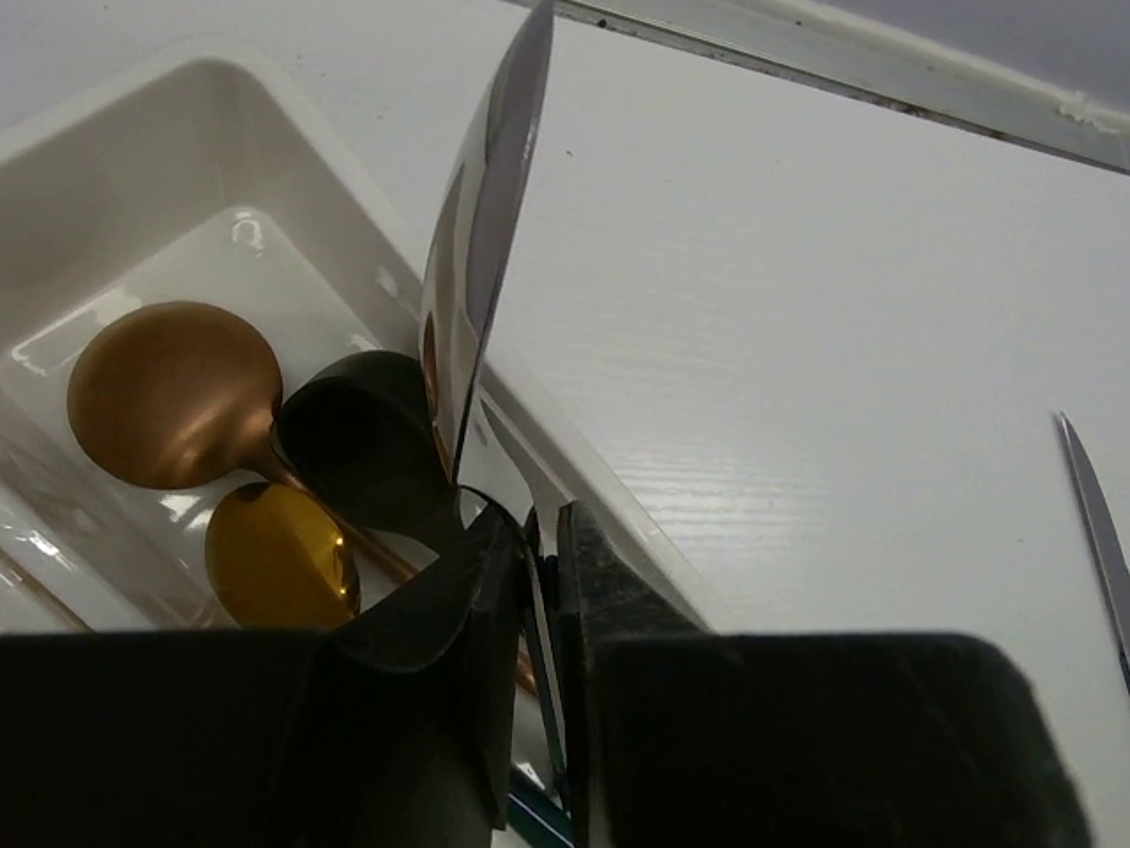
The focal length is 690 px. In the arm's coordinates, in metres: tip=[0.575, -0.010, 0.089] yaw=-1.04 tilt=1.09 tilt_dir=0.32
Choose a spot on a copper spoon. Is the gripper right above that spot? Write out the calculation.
Copper spoon: pixel (173, 393)
Going straight down, the gripper lands at: (468, 520)
Offset right in the image: about -0.078 m
Offset up in the image: about 0.029 m
Image right, in the arm's axes = (cos(yaw), sin(yaw)) = (cos(-1.04), sin(-1.04)) = (0.506, -0.862)
Image up, in the arm's axes = (-sin(yaw), cos(yaw)) = (0.862, 0.506)
Move = offset right * image right + offset up * image up = -0.078 * (0.506, -0.862) + 0.029 * (0.862, 0.506) = (-0.014, 0.082) m
Goal = tip + move = (0.575, -0.010) + (-0.014, 0.082) = (0.561, 0.072) m
Length of the move = sqrt((-0.014)^2 + 0.082^2) = 0.083 m
Lined up (within 0.02 m)? 0.083 >= 0.02, so no
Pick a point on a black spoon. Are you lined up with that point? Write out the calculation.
Black spoon: pixel (362, 442)
Going straight down, the gripper lands at: (468, 520)
Offset right in the image: about -0.035 m
Offset up in the image: about 0.017 m
Image right, in the arm's axes = (cos(yaw), sin(yaw)) = (cos(-1.04), sin(-1.04)) = (0.506, -0.862)
Image up, in the arm's axes = (-sin(yaw), cos(yaw)) = (0.862, 0.506)
Move = offset right * image right + offset up * image up = -0.035 * (0.506, -0.862) + 0.017 * (0.862, 0.506) = (-0.003, 0.039) m
Goal = tip + move = (0.575, -0.010) + (-0.003, 0.039) = (0.572, 0.029) m
Length of the move = sqrt((-0.003)^2 + 0.039^2) = 0.039 m
Lined up (within 0.02 m)? 0.039 >= 0.02, so no
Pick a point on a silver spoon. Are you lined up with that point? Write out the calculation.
Silver spoon: pixel (481, 248)
Going straight down, the gripper lands at: (468, 520)
Offset right in the image: about -0.026 m
Offset up in the image: about 0.037 m
Image right, in the arm's axes = (cos(yaw), sin(yaw)) = (cos(-1.04), sin(-1.04)) = (0.506, -0.862)
Image up, in the arm's axes = (-sin(yaw), cos(yaw)) = (0.862, 0.506)
Move = offset right * image right + offset up * image up = -0.026 * (0.506, -0.862) + 0.037 * (0.862, 0.506) = (0.019, 0.041) m
Goal = tip + move = (0.575, -0.010) + (0.019, 0.041) = (0.594, 0.031) m
Length of the move = sqrt(0.019^2 + 0.041^2) = 0.045 m
Lined up (within 0.02 m)? 0.045 >= 0.02, so no
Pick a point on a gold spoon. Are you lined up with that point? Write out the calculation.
Gold spoon: pixel (279, 552)
Going straight down, the gripper lands at: (468, 520)
Offset right in the image: about -0.053 m
Offset up in the image: about -0.009 m
Image right, in the arm's axes = (cos(yaw), sin(yaw)) = (cos(-1.04), sin(-1.04)) = (0.506, -0.862)
Image up, in the arm's axes = (-sin(yaw), cos(yaw)) = (0.862, 0.506)
Move = offset right * image right + offset up * image up = -0.053 * (0.506, -0.862) + (-0.009) * (0.862, 0.506) = (-0.035, 0.041) m
Goal = tip + move = (0.575, -0.010) + (-0.035, 0.041) = (0.540, 0.031) m
Length of the move = sqrt((-0.035)^2 + 0.041^2) = 0.054 m
Lined up (within 0.02 m)? 0.054 >= 0.02, so no
